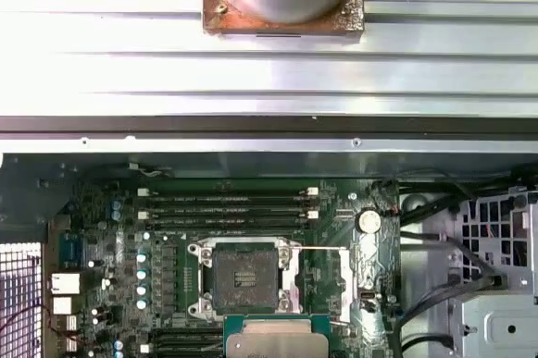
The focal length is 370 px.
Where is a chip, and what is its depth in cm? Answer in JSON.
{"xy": [244, 275], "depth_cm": 33.3}
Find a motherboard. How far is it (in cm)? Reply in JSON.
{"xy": [177, 254], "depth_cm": 33.3}
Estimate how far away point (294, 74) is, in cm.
18.7
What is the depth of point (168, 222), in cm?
33.1
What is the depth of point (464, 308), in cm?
25.7
